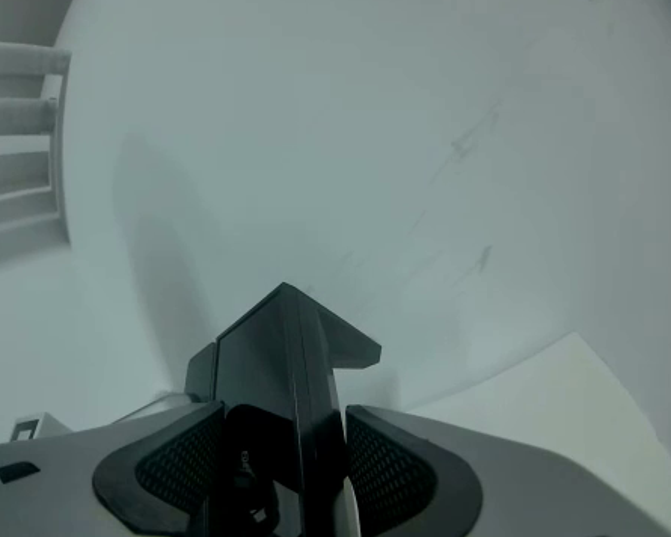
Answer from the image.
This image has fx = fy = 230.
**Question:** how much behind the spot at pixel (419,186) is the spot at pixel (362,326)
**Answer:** 4.1 cm

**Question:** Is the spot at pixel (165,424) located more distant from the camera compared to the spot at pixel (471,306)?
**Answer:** No

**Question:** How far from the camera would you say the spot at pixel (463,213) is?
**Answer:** 18.7 cm

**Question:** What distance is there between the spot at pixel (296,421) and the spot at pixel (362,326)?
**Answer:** 15.3 cm

